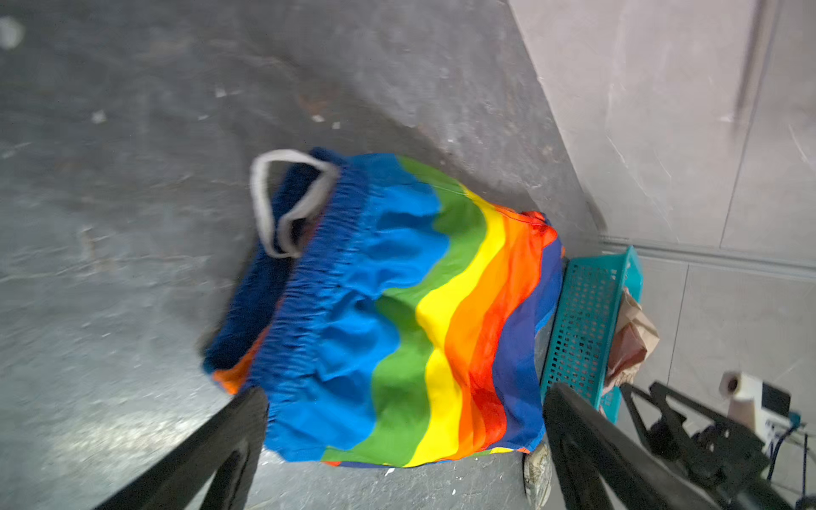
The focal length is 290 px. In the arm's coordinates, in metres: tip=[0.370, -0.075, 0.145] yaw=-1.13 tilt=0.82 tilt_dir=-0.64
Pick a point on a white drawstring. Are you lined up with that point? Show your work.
White drawstring: pixel (307, 208)
Spot straight below the gripper: (309, 339)
Offset right in the image ≈ 0.018 m
Offset up in the image ≈ 0.062 m
Image right, in the arm's axes = (cos(yaw), sin(yaw)) = (cos(-1.13), sin(-1.13)) = (0.427, -0.904)
Image up, in the arm's axes = (-sin(yaw), cos(yaw)) = (0.904, 0.427)
Move = offset right × image right + offset up × image up = 0.018 × (0.427, -0.904) + 0.062 × (0.904, 0.427) = (0.064, 0.010) m
Target = tip + move = (0.370, -0.075) + (0.064, 0.010) = (0.434, -0.065) m
Distance to move = √(0.064² + 0.010²) = 0.065 m
Lined up (within 0.02 m)? 0.065 ≥ 0.02, so no
